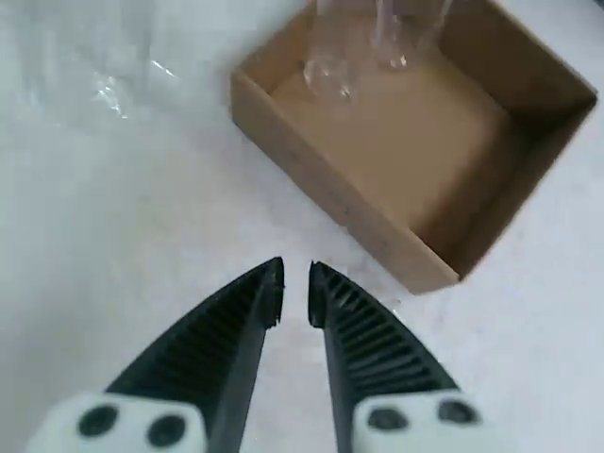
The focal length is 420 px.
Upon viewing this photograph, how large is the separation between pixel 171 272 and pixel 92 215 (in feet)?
0.183

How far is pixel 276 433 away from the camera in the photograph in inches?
8.87

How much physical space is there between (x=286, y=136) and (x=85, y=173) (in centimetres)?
12.1

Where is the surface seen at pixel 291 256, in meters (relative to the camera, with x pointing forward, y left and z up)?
(0.256, 0.010, -0.018)

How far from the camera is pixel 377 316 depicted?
11.1cm

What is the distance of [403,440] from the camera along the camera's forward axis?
71 millimetres

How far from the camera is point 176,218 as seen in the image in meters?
0.251

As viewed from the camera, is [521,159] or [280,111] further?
[521,159]

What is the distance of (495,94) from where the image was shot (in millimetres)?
308

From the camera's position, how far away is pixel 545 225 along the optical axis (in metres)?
0.295

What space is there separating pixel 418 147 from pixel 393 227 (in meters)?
0.100

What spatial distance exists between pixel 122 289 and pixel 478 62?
0.901 ft

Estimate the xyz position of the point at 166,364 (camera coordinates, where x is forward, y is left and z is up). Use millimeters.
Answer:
(90, 30, -29)

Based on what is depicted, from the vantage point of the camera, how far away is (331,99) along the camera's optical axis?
0.955ft

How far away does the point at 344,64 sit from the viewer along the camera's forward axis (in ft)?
0.974

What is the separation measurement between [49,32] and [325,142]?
190 millimetres

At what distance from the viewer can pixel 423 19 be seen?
30.3 centimetres

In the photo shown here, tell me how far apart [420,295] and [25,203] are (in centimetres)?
23.5

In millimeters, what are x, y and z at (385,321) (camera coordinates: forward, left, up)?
(109, -20, -24)
